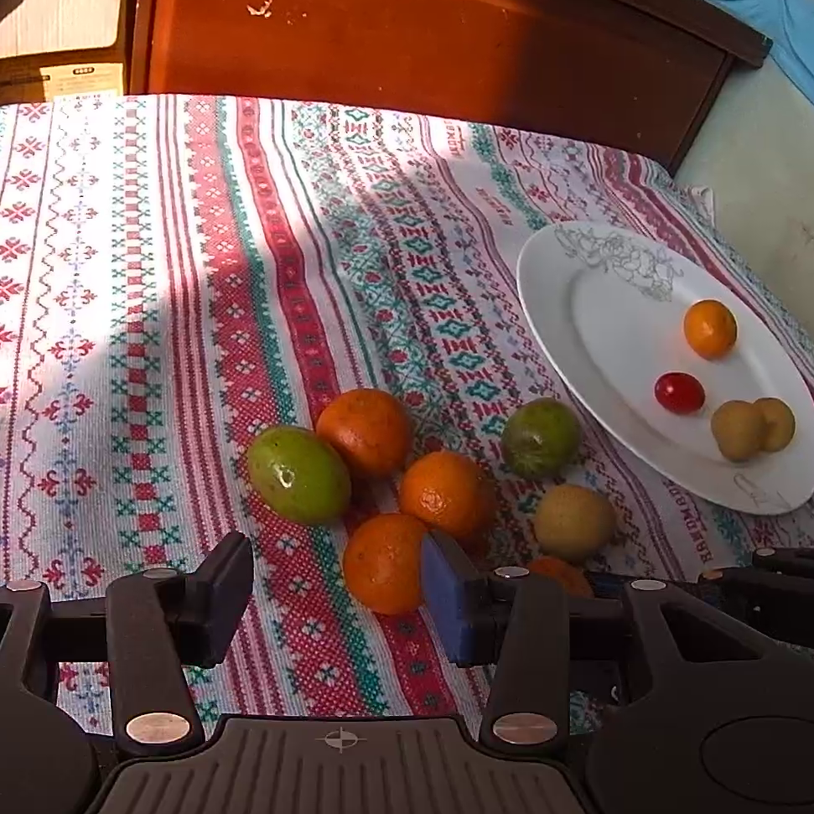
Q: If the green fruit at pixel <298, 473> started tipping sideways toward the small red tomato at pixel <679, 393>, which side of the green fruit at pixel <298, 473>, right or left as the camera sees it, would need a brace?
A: Right.
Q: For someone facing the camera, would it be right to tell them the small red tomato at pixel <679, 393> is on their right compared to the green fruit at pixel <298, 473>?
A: No.
